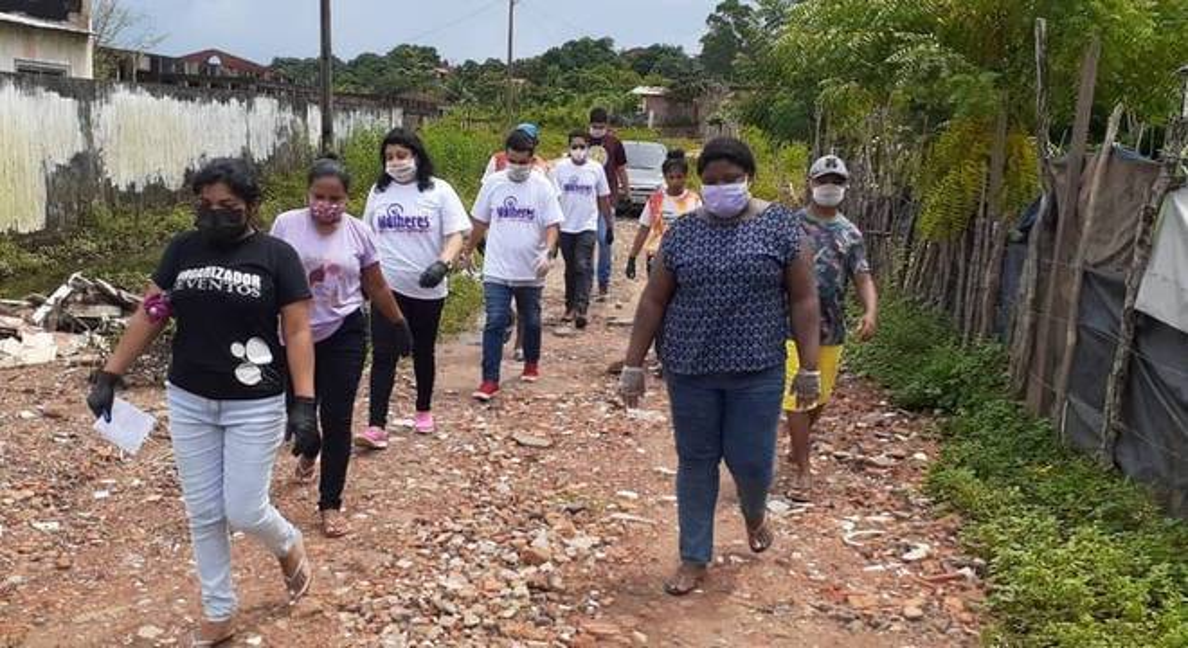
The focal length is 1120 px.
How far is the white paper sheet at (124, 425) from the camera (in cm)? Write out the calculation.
Endpoints: (98, 418), (141, 448)
Real span ≈ 18.6 cm
Span in the image = √((141 - 98)² + (448 - 418)²) = 52 px
Distance from the camera = focal length · real span / span in the image = 1120 · 18.6 / 52 = 400.6 cm
